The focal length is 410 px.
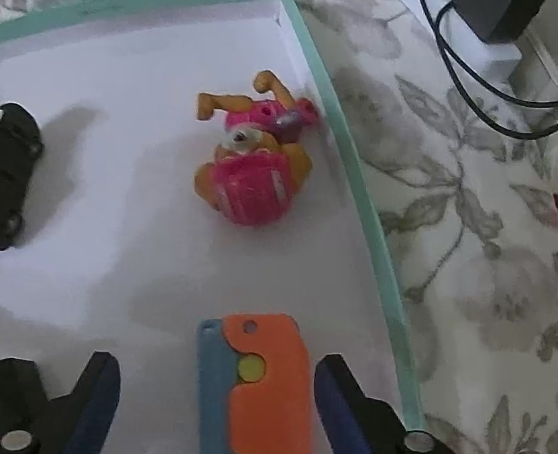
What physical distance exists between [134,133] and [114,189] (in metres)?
0.03

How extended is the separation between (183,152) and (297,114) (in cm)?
5.9

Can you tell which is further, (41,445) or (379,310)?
(379,310)

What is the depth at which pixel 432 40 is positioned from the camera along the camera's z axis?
0.27m

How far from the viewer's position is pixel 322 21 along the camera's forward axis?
259mm

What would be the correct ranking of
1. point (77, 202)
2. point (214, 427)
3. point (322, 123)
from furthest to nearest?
point (322, 123)
point (77, 202)
point (214, 427)

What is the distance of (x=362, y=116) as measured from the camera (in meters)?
0.23

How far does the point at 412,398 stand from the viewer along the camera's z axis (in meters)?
0.14

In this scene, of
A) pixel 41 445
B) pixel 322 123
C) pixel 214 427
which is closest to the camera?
pixel 41 445

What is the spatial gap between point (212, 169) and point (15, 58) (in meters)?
0.18

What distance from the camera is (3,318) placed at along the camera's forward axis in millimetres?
151

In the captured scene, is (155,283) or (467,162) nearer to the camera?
(155,283)

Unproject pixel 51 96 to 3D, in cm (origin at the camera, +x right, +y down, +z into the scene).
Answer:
(-12.7, -7.8, 20.3)

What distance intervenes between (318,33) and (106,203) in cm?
17.4

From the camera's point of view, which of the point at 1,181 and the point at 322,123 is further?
the point at 322,123

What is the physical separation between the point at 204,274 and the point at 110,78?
0.13 meters

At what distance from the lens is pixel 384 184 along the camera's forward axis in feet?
0.68

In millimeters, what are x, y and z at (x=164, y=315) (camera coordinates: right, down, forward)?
(-47, 37, 163)

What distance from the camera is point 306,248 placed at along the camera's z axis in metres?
0.18

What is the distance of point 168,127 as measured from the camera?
202mm

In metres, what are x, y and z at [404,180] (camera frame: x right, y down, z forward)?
(0.067, -0.025, 0.211)

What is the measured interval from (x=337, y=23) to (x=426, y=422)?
24.6 cm

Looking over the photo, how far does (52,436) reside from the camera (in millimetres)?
66
